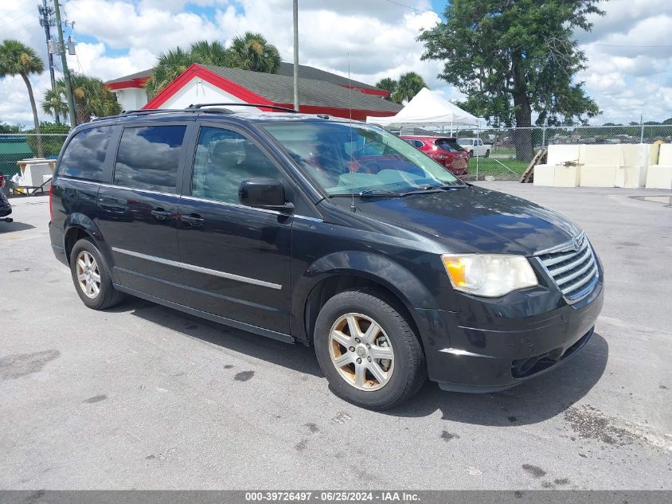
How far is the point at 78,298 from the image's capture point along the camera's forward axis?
6.12 meters

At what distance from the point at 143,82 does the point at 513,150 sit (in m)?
28.8

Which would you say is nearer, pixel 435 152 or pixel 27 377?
pixel 27 377

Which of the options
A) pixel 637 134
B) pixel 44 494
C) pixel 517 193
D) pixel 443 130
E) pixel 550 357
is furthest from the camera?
pixel 443 130

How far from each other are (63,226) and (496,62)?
93.0 feet

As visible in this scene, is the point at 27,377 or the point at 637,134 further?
the point at 637,134

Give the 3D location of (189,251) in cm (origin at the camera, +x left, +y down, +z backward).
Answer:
(114, -1, -426)

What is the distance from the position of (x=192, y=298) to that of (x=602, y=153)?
17027mm

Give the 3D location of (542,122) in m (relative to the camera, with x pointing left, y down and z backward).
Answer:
(-11.98, -7.52, -31.71)

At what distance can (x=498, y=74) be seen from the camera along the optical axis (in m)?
30.1

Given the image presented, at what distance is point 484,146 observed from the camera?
37.0m

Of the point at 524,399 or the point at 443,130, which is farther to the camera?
the point at 443,130

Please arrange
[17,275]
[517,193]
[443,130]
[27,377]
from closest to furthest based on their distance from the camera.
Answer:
[27,377]
[17,275]
[517,193]
[443,130]

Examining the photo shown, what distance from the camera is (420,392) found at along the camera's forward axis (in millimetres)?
3683

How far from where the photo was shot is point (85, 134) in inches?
220

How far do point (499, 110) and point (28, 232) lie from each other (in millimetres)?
25507

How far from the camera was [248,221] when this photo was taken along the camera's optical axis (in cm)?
384

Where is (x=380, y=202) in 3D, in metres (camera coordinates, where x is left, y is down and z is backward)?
(-0.29, -0.32, -3.57)

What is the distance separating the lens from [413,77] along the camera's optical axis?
48495 mm

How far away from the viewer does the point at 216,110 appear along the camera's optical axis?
14.5 feet

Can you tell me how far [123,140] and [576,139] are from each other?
21480 mm

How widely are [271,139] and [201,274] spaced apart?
1.18 metres

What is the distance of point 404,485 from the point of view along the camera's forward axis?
8.93ft
